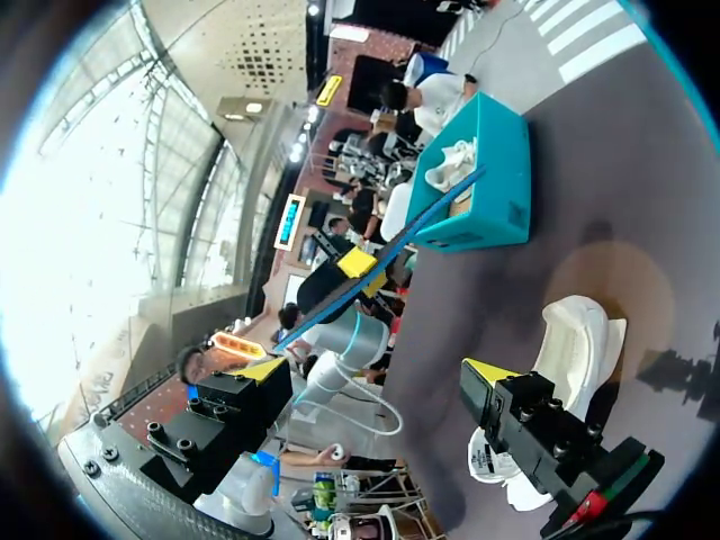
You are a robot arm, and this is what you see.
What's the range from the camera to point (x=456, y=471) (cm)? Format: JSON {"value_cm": 35.2}
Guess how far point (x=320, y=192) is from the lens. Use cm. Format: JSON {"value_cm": 673.1}
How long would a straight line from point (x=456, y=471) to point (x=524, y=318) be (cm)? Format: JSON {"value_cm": 35.1}
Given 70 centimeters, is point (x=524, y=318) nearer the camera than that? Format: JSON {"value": true}
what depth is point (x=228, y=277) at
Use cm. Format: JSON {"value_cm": 635.1}
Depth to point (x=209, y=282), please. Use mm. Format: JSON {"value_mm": 5699}
